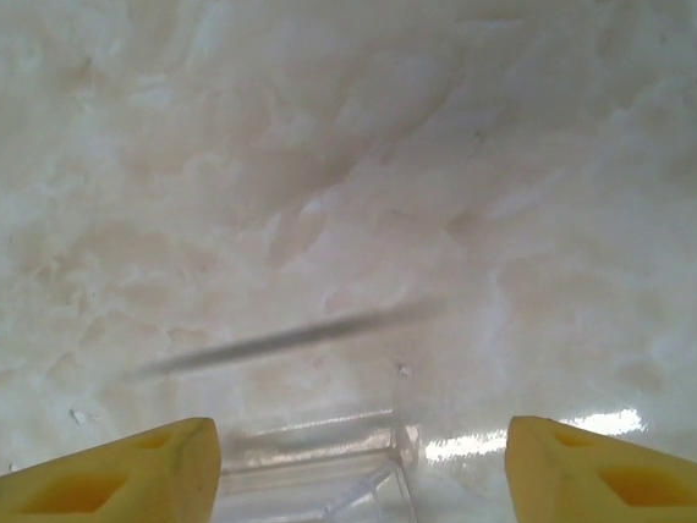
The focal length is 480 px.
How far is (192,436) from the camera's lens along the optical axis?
8.2 cm

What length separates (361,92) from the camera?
17.2cm

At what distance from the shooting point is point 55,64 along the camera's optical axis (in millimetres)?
204

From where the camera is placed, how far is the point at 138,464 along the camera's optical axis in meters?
0.072

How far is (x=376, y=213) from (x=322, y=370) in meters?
0.065

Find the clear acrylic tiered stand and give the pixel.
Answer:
(317, 479)

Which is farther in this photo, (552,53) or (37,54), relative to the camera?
(37,54)

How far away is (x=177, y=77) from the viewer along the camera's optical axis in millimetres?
190

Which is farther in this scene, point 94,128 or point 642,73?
point 94,128

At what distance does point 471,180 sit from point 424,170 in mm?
17

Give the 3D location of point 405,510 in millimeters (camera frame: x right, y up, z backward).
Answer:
(22, -97, -187)

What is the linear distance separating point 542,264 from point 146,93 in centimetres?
16.6

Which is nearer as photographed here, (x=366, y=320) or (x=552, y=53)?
(x=552, y=53)

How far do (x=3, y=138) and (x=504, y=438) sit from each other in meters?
0.246

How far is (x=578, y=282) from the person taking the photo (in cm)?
16.1

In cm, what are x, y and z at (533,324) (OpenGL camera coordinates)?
(6.5, -2.2, -16.7)

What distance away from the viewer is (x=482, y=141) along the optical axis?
0.163m

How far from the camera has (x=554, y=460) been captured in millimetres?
71
